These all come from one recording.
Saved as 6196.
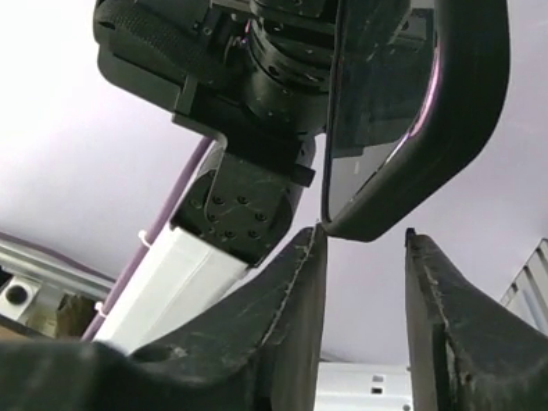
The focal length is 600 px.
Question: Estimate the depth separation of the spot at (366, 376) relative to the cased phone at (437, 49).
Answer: 0.368 m.

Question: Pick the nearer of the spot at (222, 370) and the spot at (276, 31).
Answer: Looks like the spot at (222, 370).

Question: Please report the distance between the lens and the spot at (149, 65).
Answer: That's 0.297 m.

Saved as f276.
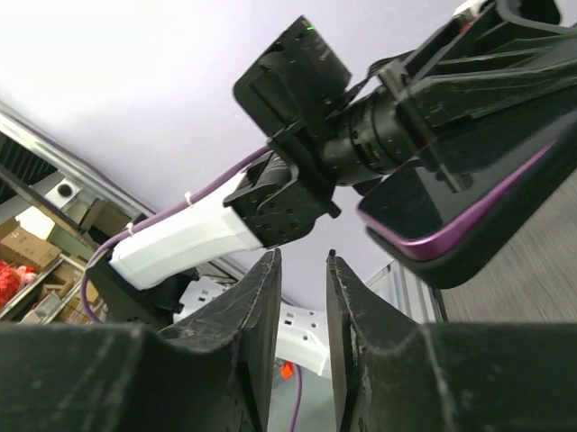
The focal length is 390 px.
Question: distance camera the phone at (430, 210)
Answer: About 0.126 m.

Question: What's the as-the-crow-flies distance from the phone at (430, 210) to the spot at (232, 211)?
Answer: approx 0.219 m

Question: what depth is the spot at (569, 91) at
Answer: Maybe 0.127 m.

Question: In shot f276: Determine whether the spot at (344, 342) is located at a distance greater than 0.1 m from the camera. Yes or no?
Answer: No

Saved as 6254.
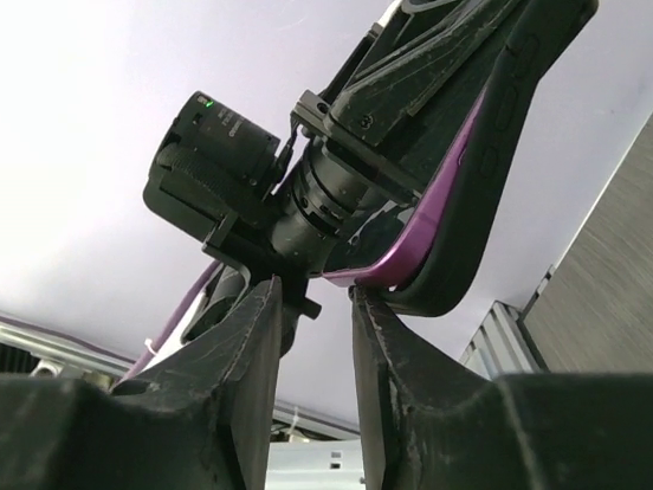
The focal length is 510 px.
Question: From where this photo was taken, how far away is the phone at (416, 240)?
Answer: About 0.117 m from the camera.

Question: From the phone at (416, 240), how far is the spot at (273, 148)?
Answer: I get 0.176 m.

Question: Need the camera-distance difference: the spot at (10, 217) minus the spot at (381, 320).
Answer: 0.575 m more distance.

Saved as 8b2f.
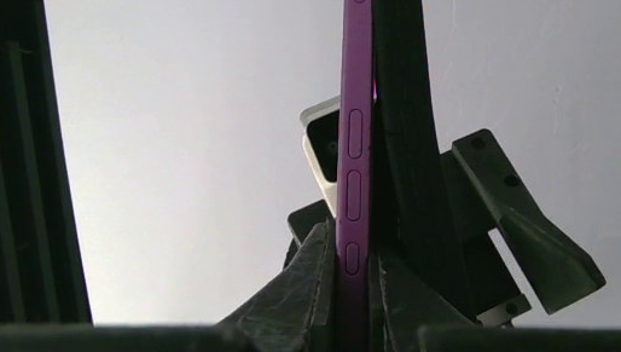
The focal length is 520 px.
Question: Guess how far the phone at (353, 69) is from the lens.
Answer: It's about 0.121 m away.

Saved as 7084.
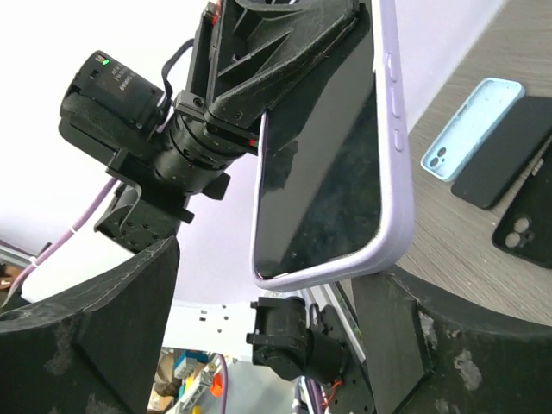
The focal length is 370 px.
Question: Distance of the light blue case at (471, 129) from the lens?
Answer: It's 0.520 m away.

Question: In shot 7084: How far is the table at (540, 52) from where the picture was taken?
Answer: Somewhere near 0.486 m.

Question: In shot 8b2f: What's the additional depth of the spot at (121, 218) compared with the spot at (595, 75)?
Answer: The gap is 0.262 m.

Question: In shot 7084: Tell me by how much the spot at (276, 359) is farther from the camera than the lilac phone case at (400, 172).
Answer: 0.344 m more distance.

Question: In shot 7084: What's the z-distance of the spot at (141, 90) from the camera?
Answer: That's 0.258 m.

